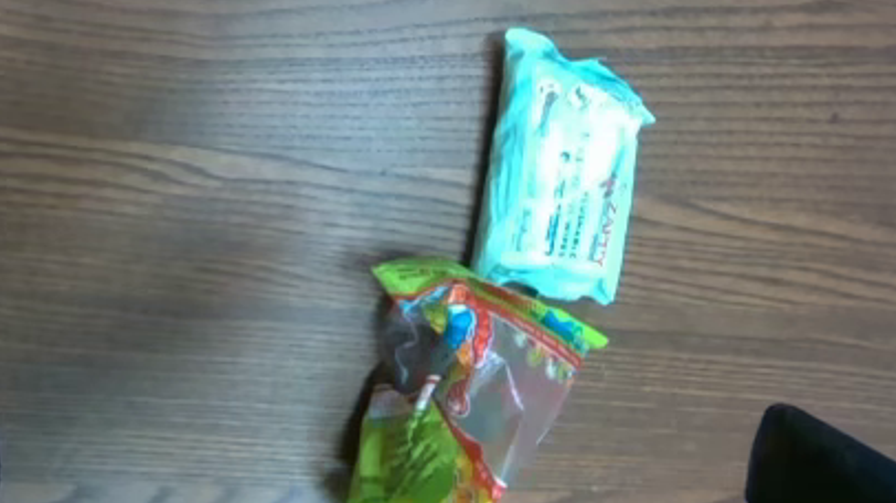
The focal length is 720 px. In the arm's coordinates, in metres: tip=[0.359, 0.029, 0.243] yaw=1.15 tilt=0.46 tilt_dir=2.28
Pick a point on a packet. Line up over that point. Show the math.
Packet: at (559, 197)
Spot straight below the gripper: (250, 240)
Offset right in the image ~ 0.142 m
Offset up in the image ~ 0.022 m
Image right, in the arm's axes = (cos(yaw), sin(yaw)) = (cos(1.15), sin(1.15)) = (0.408, 0.913)
Image up, in the arm's axes = (-sin(yaw), cos(yaw)) = (-0.913, 0.408)
Move = offset right * image right + offset up * image up = 0.142 * (0.408, 0.913) + 0.022 * (-0.913, 0.408) = (0.038, 0.139) m
Goal = tip + move = (0.359, 0.029) + (0.038, 0.139) = (0.397, 0.168) m
Distance to move = sqrt(0.038**2 + 0.139**2) = 0.144 m
Lined up to begin with (within 0.02 m)? 0.144 >= 0.02, so no
